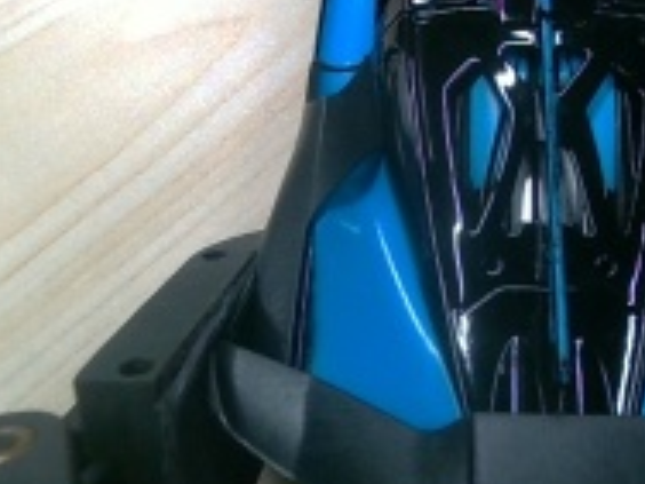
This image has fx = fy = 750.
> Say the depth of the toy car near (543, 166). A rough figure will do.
0.08m
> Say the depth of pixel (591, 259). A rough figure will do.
0.08m
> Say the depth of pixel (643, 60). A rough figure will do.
0.09m
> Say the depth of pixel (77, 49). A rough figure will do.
0.15m
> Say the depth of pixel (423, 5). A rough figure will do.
0.09m
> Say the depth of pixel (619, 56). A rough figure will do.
0.09m
